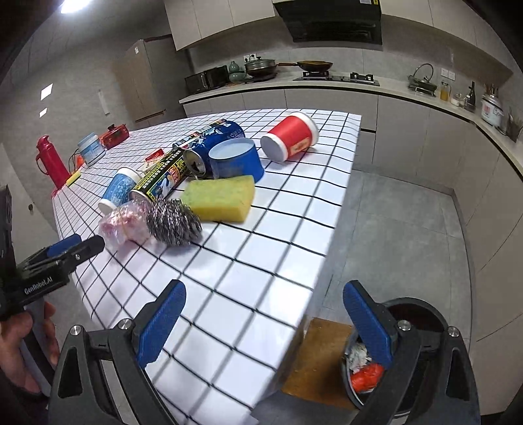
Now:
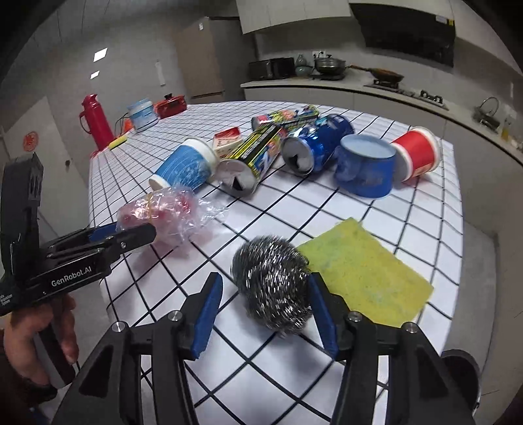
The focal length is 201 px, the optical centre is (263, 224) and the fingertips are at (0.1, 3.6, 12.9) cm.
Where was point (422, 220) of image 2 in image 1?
[297, 185]
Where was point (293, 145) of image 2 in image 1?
[191, 155]
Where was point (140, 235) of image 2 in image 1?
[91, 247]
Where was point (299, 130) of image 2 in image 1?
[192, 143]
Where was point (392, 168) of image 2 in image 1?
[258, 157]
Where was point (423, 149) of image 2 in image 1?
[297, 131]
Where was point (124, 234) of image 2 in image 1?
[77, 247]
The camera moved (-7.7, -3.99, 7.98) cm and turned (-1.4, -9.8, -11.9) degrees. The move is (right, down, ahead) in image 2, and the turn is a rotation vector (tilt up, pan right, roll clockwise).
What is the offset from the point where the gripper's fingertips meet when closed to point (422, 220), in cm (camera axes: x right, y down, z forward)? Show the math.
Same point in image 1: (297, 185)
Lens distortion: too large to triangulate
Estimated depth: about 17.4 cm
Right of the camera: about 17.8 cm
Down from the camera: about -0.5 cm
From the fingertips = (right, down, depth) - fingertips = (17.8, -0.5, 17.4) - (0.1, 3.6, 12.9) = (17.7, -4.1, 4.5) cm
Between the fingers? no
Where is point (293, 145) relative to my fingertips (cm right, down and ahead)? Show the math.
Same point in image 1: (191, 155)
Lens distortion: too large to triangulate
Estimated depth: about 22.6 cm
Right of the camera: about 3.6 cm
Down from the camera: about -9.5 cm
From the fingertips = (right, down, depth) - fingertips = (3.6, -9.5, 22.6) - (0.1, 3.6, 12.9) = (3.5, -13.1, 9.7) cm
Between the fingers? no
